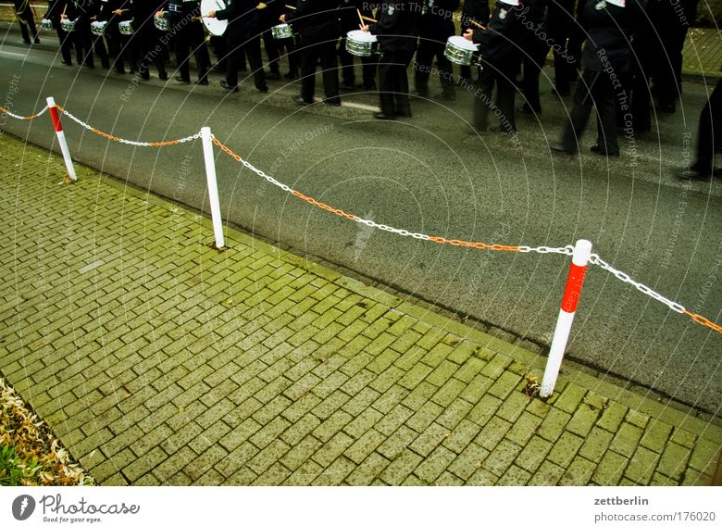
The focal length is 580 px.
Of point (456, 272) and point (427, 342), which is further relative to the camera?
point (456, 272)

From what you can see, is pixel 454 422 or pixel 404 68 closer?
pixel 454 422

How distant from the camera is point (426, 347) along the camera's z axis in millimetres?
4495

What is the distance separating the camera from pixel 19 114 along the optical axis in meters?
11.5

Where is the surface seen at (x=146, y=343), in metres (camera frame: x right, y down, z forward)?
(-1.73, 0.65, 4.69)

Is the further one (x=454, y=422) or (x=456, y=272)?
(x=456, y=272)

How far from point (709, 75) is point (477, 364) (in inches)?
376

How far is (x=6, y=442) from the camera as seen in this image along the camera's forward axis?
3771mm

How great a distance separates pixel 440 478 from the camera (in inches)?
136

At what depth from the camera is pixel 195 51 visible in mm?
13433

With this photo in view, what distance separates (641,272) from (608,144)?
2924 millimetres

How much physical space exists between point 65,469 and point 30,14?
68.0ft

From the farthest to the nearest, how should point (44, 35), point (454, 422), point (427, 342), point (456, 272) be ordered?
point (44, 35) > point (456, 272) > point (427, 342) > point (454, 422)

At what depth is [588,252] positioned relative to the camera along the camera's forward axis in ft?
11.3

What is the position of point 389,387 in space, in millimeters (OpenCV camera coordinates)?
(201, 887, 4133)

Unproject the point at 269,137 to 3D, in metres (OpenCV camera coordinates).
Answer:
(-1.41, -1.93, 8.95)

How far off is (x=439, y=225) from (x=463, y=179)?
123cm

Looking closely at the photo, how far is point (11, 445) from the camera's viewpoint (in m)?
3.75

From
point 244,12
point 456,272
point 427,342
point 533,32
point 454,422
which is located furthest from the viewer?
point 244,12

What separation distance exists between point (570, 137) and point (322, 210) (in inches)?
138

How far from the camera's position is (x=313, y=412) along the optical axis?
396 cm

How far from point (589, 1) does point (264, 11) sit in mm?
6575

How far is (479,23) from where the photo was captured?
9.34m
